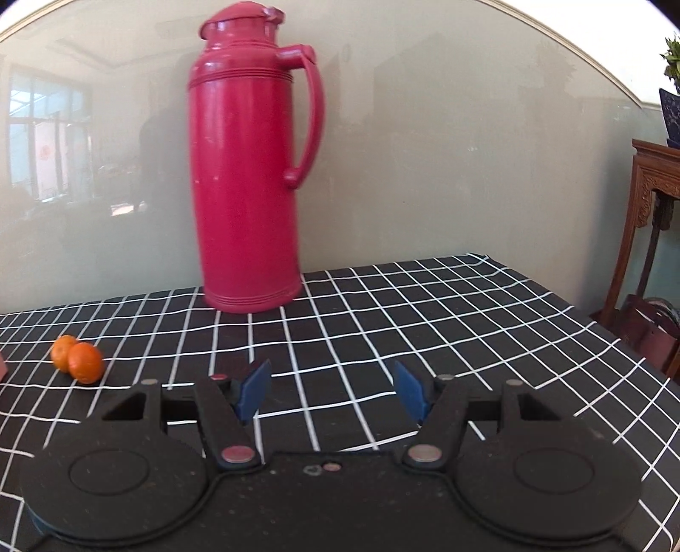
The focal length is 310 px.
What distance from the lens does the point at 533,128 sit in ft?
1.627

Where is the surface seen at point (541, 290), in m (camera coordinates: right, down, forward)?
(0.308, 0.002, 0.396)

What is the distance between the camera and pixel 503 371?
256 millimetres

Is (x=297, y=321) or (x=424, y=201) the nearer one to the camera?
(x=297, y=321)

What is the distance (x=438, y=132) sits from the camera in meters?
0.459

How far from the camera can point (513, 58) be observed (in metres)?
0.426

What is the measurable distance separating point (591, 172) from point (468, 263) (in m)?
0.529

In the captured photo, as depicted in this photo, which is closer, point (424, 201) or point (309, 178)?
point (309, 178)

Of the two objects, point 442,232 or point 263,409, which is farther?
point 442,232

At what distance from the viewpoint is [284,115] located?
0.306m

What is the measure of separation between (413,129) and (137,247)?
1.536 feet

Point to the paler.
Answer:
(62,350)

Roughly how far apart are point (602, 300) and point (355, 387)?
3.476 feet

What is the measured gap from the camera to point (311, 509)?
0.043m

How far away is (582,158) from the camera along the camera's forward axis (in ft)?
1.832

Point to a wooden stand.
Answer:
(639, 184)

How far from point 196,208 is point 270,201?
0.095 metres

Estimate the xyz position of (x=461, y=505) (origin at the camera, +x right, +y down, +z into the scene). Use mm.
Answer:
(22, 37, 41)

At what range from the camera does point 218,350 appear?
11.61 inches
